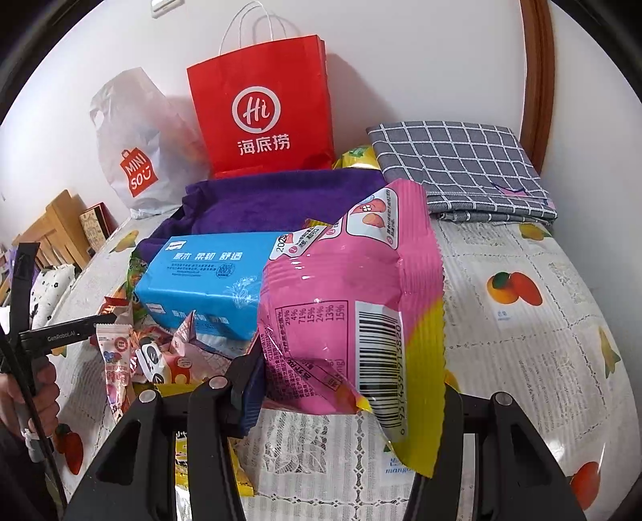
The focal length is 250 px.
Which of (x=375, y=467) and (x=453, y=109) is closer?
(x=375, y=467)

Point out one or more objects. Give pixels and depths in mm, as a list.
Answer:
- pink packet [349,297]: 73 mm

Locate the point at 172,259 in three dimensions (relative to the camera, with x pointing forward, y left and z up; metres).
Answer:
(0.209, 0.151, 0.013)

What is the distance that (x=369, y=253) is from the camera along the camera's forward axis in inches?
3.10

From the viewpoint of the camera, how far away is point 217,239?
0.739 feet

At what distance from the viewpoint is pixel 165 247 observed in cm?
22.8

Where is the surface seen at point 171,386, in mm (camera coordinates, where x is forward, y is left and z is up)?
(127, 101, -74)

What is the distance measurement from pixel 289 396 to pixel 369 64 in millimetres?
530

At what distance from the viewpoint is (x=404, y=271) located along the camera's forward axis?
0.255ft

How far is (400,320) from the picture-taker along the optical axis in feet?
0.240

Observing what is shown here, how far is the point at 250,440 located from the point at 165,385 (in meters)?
0.072

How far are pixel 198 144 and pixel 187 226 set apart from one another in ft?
0.656

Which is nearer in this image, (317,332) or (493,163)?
(317,332)

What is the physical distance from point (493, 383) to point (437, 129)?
0.441m

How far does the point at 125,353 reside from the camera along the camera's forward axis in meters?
0.156

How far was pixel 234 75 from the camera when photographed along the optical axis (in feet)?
0.917

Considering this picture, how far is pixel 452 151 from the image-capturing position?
37.4 cm

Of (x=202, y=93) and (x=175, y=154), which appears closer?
(x=202, y=93)
